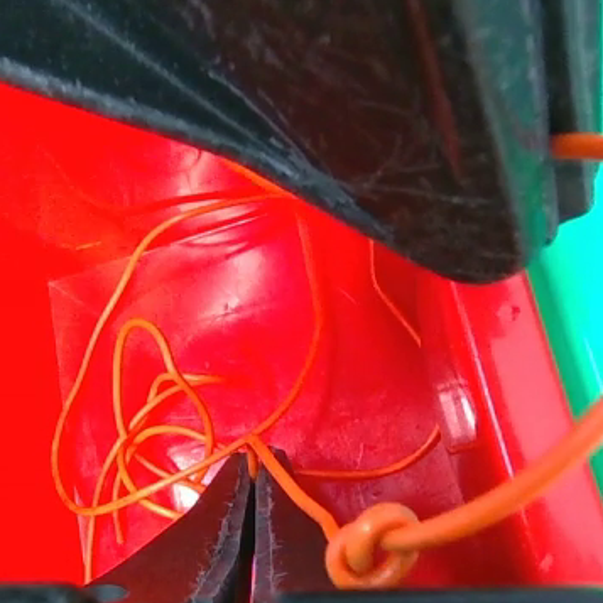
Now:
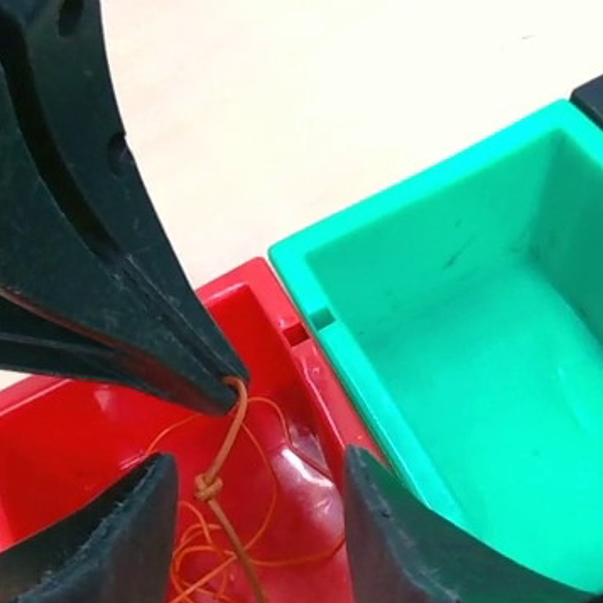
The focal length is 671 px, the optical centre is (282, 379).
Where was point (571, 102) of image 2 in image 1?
out of view
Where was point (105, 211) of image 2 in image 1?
moved
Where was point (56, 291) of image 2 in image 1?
moved
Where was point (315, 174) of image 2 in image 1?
out of view
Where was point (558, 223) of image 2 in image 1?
out of view
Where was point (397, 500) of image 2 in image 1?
on the gripper
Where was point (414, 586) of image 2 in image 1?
on the gripper
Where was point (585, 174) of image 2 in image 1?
out of view
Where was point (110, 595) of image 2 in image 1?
on the gripper
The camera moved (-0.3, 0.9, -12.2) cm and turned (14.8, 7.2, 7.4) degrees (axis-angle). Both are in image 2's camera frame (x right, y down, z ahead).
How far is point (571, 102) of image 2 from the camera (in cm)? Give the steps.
In image 1: out of view, so can't triangulate
Depth by eye ≈ 23.3 cm
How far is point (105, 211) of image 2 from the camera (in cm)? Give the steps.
In image 1: it moved, so can't triangulate
Depth by eye ≈ 13.2 cm
